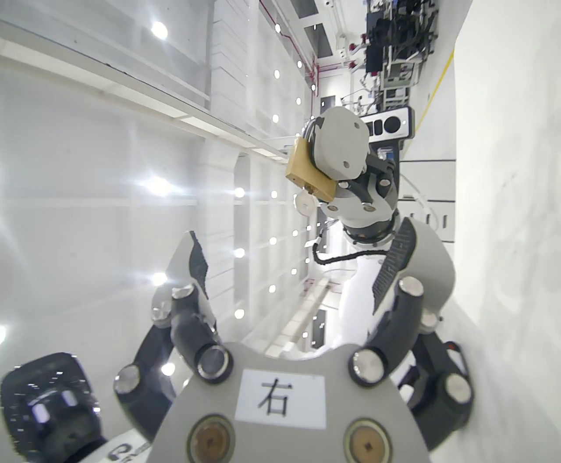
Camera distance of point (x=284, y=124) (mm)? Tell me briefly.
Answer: From the lens, point (x=284, y=124) is about 6149mm away.
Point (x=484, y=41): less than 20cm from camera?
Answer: no
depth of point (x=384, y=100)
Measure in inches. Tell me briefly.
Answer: The camera sees point (x=384, y=100) at a depth of 213.6in.
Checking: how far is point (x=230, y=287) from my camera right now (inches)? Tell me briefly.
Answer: From the viewpoint of this photo, point (x=230, y=287) is 184.7in away.
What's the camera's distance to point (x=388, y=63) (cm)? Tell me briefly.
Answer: Point (x=388, y=63) lies at roughly 476.7cm from the camera.
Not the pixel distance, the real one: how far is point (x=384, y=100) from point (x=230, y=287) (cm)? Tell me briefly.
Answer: Measured in 3D, the distance from point (x=384, y=100) to point (x=230, y=287) is 606.7cm.
